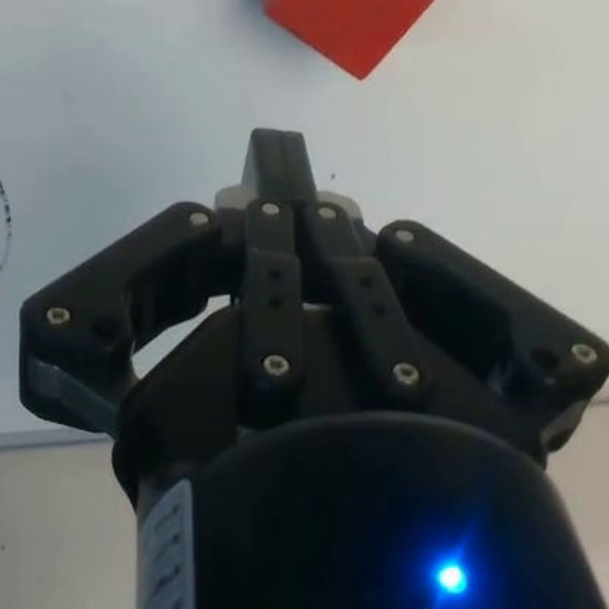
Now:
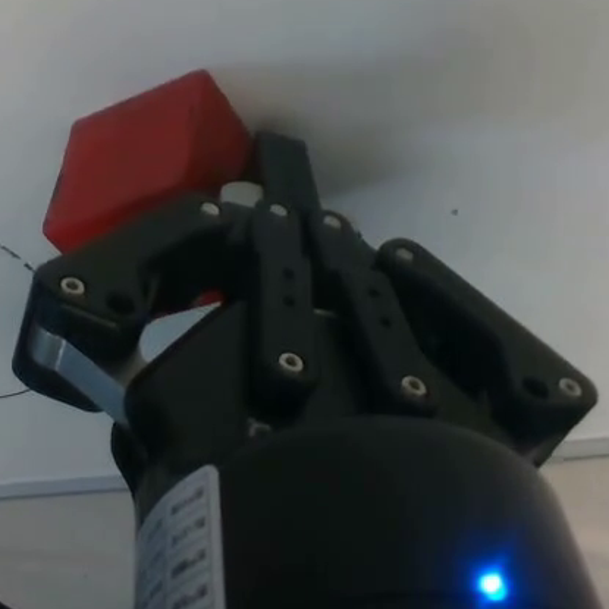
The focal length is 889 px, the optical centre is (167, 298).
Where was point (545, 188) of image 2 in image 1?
[388, 165]
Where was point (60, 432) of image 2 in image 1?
out of view
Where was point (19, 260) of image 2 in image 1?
out of view
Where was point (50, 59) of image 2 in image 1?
out of view
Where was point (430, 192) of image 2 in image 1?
[319, 157]
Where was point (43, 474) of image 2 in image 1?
out of view
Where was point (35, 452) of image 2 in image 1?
out of view
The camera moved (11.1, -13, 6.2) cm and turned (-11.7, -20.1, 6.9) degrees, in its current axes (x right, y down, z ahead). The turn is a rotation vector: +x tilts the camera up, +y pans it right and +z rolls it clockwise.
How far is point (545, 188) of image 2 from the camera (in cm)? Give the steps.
Match in image 1: (388, 165)
Lens distortion: small
Without the rotation = (388, 165) rotated by (11.7, 20.1, -6.9) degrees = (761, -127)
Disparity in y = -127 − 188 = -315 px
Pixels from centre = -127 − 298 = -425 px
Depth = (focal length × move down − pixels from centre × move ahead) / disparity = (889 × (-13) − (-425) × 6.2) / (-315) = (-11557 − (-2635)) / (-315) = -8922 / (-315) = 28.3 cm
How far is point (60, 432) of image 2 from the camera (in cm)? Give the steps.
Match in image 1: out of view, so can't triangulate
Depth ≈ 46.9 cm
